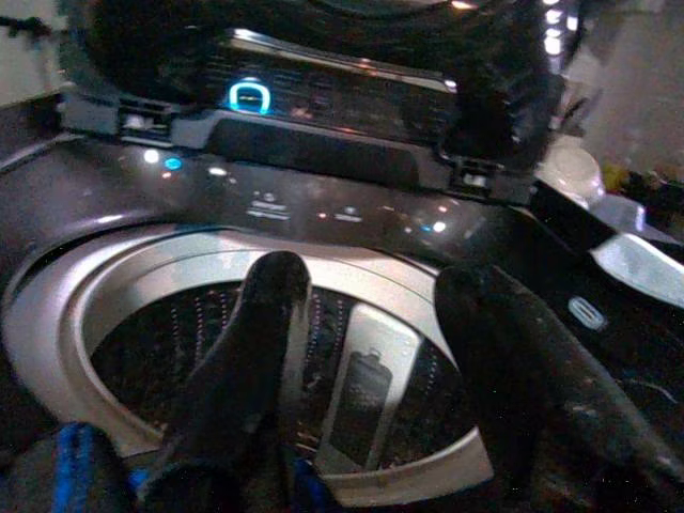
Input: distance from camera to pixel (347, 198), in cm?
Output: The camera is 45.9 centimetres from pixel (347, 198).
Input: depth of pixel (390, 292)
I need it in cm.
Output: Approximately 54.0 centimetres.
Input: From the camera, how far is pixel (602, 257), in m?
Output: Approximately 0.351 metres.
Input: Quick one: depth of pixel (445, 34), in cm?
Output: Around 37.0 centimetres.
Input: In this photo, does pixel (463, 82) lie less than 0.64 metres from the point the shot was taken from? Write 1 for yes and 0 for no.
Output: 1
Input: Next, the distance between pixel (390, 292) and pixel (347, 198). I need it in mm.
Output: It comes to 145 millimetres.
